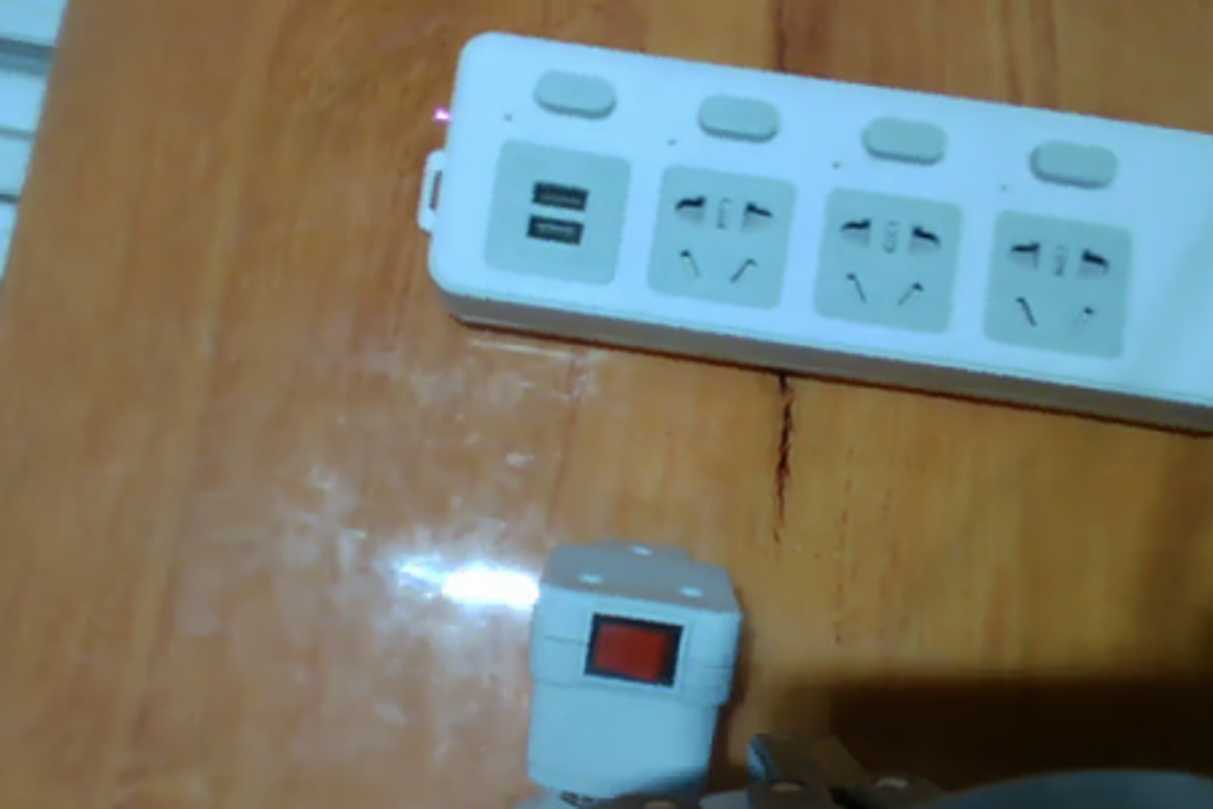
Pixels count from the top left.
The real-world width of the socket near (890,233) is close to 0.034 metres.
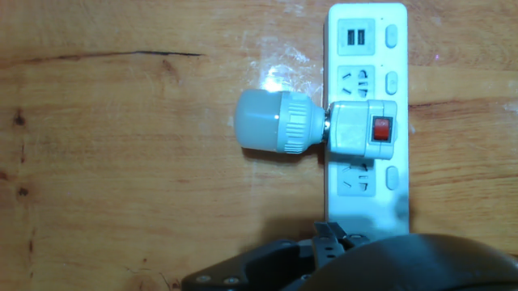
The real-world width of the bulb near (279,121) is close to 0.045 metres.
